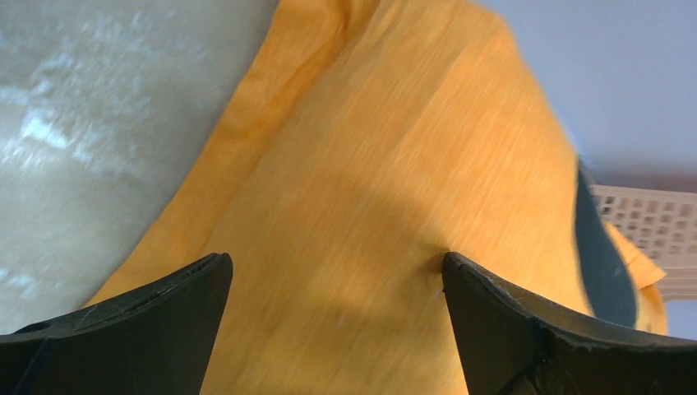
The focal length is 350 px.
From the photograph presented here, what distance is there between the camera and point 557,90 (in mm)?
523

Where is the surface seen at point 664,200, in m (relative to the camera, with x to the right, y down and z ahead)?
(0.515, -0.001, 0.579)

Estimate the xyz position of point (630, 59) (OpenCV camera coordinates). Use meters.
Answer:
(0.332, -0.170, 0.420)

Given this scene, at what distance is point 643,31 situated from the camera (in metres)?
0.38

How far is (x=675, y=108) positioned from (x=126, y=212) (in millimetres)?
639

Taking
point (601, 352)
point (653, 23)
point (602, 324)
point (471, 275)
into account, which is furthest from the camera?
point (653, 23)

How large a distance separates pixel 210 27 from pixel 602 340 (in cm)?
29.6

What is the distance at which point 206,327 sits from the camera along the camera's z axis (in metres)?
0.12

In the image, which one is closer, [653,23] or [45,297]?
[45,297]

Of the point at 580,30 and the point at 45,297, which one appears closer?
the point at 45,297

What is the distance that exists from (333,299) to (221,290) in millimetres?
45

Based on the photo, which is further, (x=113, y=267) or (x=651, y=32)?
(x=651, y=32)

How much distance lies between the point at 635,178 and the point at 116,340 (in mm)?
790

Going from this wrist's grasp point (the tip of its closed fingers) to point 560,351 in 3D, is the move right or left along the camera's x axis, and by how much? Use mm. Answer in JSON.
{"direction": "right", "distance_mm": 46}

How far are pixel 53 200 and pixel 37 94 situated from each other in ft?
0.21

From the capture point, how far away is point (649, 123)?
20.08 inches

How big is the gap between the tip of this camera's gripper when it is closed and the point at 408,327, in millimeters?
43

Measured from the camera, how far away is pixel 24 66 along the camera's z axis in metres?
0.21

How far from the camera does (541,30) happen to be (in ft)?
1.42

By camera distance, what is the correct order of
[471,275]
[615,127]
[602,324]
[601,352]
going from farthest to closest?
[615,127]
[471,275]
[602,324]
[601,352]

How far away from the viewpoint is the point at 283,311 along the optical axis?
14.8cm

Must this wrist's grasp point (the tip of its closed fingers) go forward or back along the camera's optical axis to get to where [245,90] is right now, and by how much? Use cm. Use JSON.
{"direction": "forward", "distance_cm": 6.4}

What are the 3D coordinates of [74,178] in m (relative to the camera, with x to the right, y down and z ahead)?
(-0.180, -0.015, 0.225)

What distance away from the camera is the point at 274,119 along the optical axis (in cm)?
20.9

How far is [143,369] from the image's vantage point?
0.09 metres

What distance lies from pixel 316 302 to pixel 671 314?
965mm

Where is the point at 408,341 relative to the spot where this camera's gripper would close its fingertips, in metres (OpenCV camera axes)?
(0.031, 0.035, 0.003)
